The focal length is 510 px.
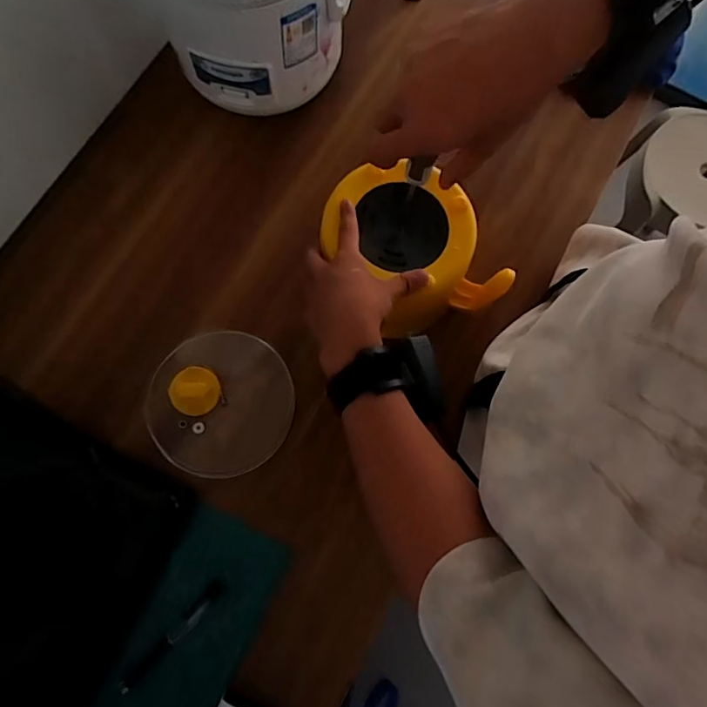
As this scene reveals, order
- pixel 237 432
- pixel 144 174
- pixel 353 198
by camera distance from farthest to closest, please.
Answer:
1. pixel 144 174
2. pixel 237 432
3. pixel 353 198

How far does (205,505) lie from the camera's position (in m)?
0.556

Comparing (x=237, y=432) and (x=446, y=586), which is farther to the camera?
(x=237, y=432)

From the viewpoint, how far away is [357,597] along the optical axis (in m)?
0.548

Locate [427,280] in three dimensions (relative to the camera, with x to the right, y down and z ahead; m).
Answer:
(0.071, -0.070, 0.483)

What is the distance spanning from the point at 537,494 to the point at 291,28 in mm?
509

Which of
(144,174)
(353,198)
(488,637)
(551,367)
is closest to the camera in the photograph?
(488,637)

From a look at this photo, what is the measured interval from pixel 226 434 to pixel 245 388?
0.177 feet

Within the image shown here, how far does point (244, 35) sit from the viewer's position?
515 mm

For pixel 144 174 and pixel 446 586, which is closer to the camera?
pixel 446 586

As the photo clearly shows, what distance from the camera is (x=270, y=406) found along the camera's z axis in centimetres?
56.5

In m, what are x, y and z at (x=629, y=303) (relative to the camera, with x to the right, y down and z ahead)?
(0.157, -0.028, 0.285)

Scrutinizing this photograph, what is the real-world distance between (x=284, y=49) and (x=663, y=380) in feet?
1.663

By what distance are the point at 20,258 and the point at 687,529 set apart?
705 millimetres

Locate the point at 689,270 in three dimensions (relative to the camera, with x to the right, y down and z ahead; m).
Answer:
(0.164, -0.040, 0.244)

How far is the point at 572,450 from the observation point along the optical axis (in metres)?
0.274

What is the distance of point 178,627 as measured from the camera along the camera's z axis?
1.711 ft

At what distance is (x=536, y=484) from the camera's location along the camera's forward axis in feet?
0.902

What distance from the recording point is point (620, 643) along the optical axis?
19.0cm

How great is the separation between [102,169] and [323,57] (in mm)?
313

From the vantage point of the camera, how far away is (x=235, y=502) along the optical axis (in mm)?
557

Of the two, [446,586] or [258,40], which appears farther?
[258,40]

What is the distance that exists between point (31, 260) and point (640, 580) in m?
0.683
